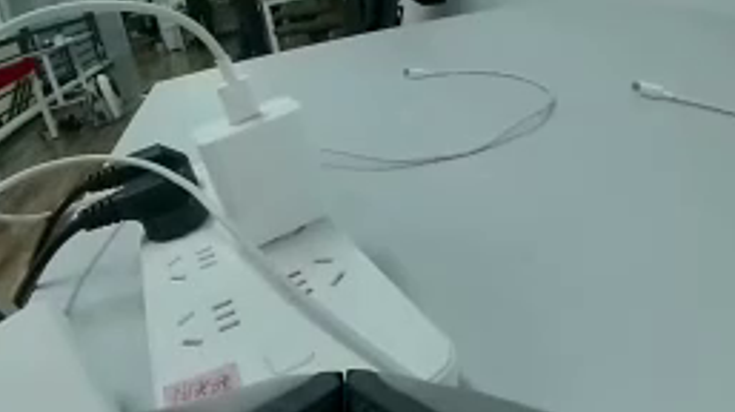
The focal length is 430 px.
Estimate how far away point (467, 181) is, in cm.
26.9
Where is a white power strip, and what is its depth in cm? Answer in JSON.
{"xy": [224, 333], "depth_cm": 14.1}
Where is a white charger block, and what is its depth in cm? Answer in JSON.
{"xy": [261, 164], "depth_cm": 17.4}
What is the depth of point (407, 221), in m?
0.24
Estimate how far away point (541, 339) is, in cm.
15.2
